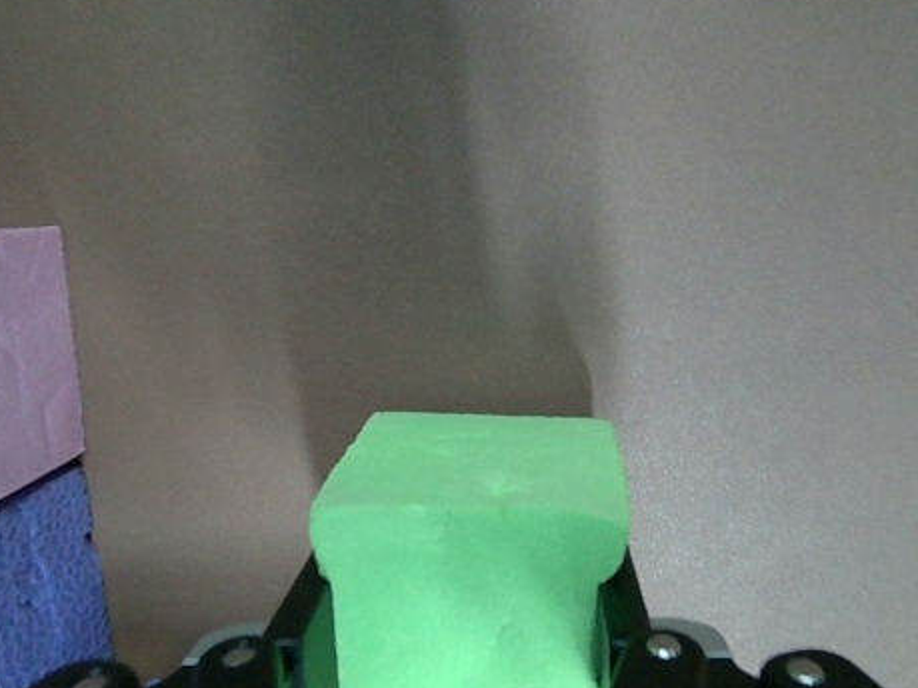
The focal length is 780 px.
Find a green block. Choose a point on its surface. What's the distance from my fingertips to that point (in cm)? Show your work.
Where the fingertips would meet: pixel (472, 575), depth ≈ 16.4 cm
Green block: pixel (471, 535), depth ≈ 13.4 cm
Forward = object depth - fingertip depth = 13.4 - 16.4 = -3.0 cm
Right of the fingertips ≈ 0.2 cm
Down from the fingertips ≈ -1.8 cm
Total distance = √(forward² + right² + down²) = √((-3.0)² + 0.2² + (-1.8)²) = 3.5 cm
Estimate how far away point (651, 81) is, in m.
0.197
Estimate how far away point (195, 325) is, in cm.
20.2
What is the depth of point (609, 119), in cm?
19.8
